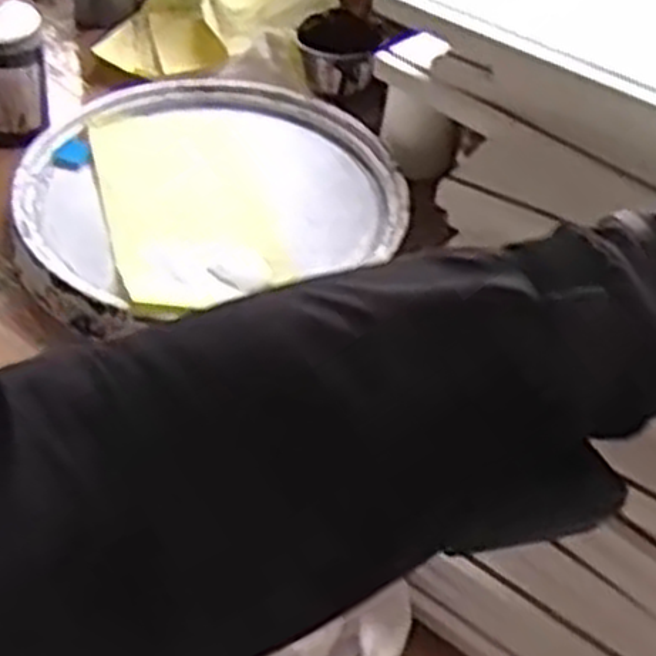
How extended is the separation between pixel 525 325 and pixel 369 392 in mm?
58

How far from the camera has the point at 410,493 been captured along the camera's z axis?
0.344 m

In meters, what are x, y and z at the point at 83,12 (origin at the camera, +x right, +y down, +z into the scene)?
(-0.218, -0.281, 0.956)

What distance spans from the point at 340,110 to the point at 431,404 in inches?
22.17

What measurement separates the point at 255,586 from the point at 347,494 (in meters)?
0.038

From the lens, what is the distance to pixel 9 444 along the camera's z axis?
27.4 cm

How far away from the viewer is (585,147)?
1.939 feet

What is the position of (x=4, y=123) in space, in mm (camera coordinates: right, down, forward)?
(-244, -155, 811)

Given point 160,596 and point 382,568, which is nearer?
point 160,596

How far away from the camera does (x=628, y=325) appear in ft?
1.186

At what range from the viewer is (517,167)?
1.999 feet

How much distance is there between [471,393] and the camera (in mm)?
347

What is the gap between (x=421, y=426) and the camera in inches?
13.40

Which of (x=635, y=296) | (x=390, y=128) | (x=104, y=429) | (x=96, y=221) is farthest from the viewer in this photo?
(x=390, y=128)

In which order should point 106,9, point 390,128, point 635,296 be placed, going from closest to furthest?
point 635,296 → point 390,128 → point 106,9

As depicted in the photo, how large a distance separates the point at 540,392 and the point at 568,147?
0.272 metres

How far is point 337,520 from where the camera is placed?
329 millimetres

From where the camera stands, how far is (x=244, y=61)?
2.896 ft

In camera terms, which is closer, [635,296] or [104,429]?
[104,429]

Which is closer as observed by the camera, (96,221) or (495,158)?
(495,158)

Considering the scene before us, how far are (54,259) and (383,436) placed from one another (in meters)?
0.457

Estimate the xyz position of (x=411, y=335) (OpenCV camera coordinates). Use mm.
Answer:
(25, 2, 330)

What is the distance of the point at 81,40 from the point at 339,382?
0.669m
